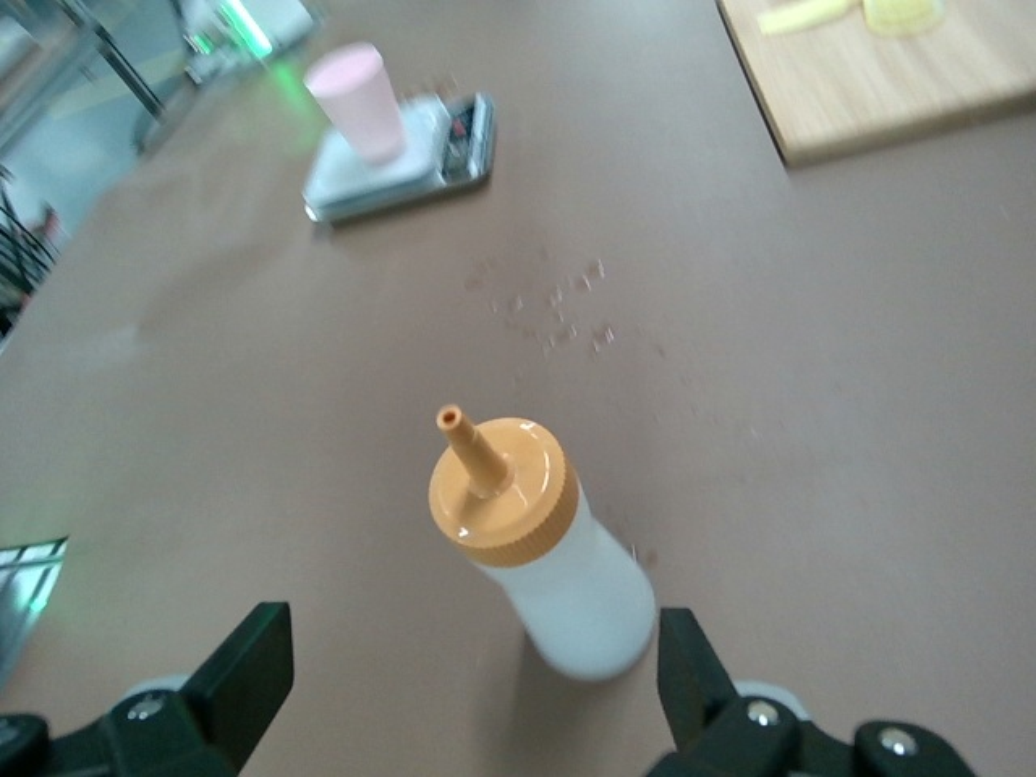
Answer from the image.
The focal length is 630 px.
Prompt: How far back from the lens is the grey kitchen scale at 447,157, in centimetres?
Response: 63.4

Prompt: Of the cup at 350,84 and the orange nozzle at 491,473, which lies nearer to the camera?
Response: orange nozzle

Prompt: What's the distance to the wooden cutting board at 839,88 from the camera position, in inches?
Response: 20.5

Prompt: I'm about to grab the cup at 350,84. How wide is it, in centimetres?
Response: 6.7

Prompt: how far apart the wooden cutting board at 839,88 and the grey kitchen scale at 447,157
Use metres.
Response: 0.360

